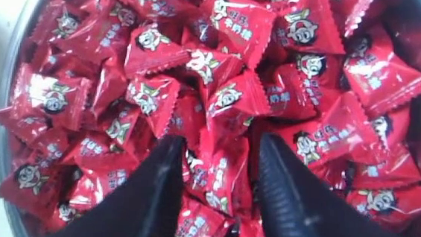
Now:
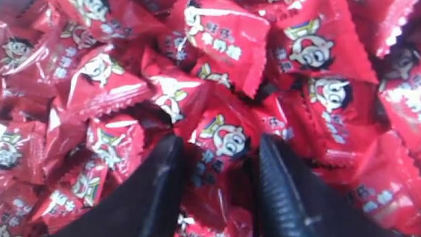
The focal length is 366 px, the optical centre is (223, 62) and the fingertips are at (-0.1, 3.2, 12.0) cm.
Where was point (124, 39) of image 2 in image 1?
[166, 16]
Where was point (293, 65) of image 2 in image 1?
[289, 41]
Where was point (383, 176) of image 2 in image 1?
[343, 120]
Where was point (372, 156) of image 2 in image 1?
[336, 107]
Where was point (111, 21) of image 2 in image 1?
[160, 0]
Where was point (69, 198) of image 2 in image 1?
[98, 144]
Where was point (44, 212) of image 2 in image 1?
[75, 154]
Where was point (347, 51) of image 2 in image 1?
[326, 32]
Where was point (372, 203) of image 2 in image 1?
[335, 137]
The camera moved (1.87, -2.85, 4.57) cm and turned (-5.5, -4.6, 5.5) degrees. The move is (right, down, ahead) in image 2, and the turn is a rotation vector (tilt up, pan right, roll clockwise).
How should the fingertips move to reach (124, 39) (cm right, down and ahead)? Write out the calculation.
In image 1: (166, 16)
Lens distortion: small
With the camera's turn undone = (166, 16) rotated by (5.5, 4.6, -5.5) degrees = (189, -15)
Parallax in x = 189 - 124 = 65 px
Pixels from centre = 189 - 223 = -34 px
Depth = (focal length × move right - pixels from centre × move ahead) / parallax = (366 × 1.87 - (-34) × 4.57) / 65 = (684.42 - (-155.38)) / 65 = 839.8 / 65 = 12.9 cm
Right of the camera = (x - centre x) × depth / focal length = (124 - 223) × 12.9 / 366 = -3.5 cm
Down from the camera = (y - centre y) × depth / focal length = (39 - 62) × 12.9 / 366 = -0.8 cm
From the fingertips = (right, down, depth) - fingertips = (-3.5, -0.8, 12.9) - (-0.1, 3.2, 12.0) = (-3.4, -4.0, 0.9) cm
Between the fingers? no
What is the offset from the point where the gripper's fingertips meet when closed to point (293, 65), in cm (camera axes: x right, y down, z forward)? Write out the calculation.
In image 1: (289, 41)
Lens distortion: small
With the camera's turn undone = (289, 41) rotated by (5.5, 4.6, -5.5) degrees = (317, -3)
Parallax in y = -3 - 65 = -68 px
Pixels from centre = -3 - 62 = -65 px
Depth = (focal length × move down - pixels from centre × move ahead) / parallax = (366 × (-2.85) - (-65) × 4.57) / (-68) = (-1043.1 - (-297.05)) / (-68) = -746.05 / (-68) = 11.0 cm
Right of the camera = (x - centre x) × depth / focal length = (293 - 223) × 11.0 / 366 = 2.1 cm
Down from the camera = (y - centre y) × depth / focal length = (65 - 62) × 11.0 / 366 = 0.1 cm
From the fingertips = (right, down, depth) - fingertips = (2.1, 0.1, 11.0) - (-0.1, 3.2, 12.0) = (2.2, -3.1, -1.0) cm
Between the fingers? no
